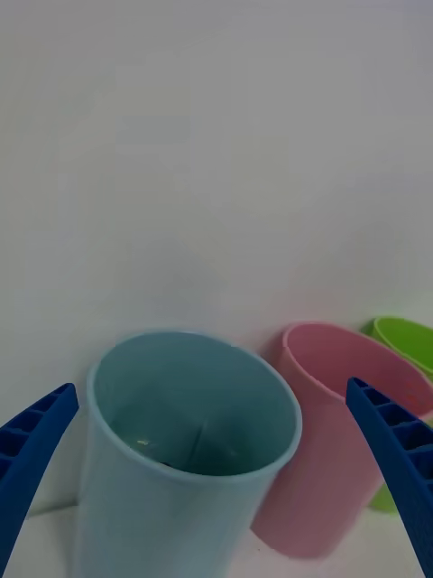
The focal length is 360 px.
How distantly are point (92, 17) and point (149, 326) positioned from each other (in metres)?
0.236

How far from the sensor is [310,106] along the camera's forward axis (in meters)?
0.311

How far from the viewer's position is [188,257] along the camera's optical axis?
0.322 meters

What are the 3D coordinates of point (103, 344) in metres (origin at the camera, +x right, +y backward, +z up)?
(-0.102, -0.322, -0.049)

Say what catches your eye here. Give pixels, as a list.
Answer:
- light blue bin [180,470]

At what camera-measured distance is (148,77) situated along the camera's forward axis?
0.245 meters

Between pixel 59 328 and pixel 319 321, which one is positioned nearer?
pixel 59 328

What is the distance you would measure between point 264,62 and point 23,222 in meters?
0.221

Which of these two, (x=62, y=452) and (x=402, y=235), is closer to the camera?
(x=62, y=452)

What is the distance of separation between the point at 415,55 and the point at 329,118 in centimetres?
11.5

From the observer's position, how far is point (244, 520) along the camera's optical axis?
25.5cm

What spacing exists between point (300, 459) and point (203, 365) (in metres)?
0.137

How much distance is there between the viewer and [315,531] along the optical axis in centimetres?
38.0

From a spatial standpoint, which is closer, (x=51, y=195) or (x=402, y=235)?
(x=51, y=195)

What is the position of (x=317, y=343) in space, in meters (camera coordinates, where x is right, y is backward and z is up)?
(0.129, -0.444, -0.066)

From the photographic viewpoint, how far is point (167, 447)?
38.8 cm

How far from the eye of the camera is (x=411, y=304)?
1.753 feet

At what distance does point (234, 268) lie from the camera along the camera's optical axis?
351 mm
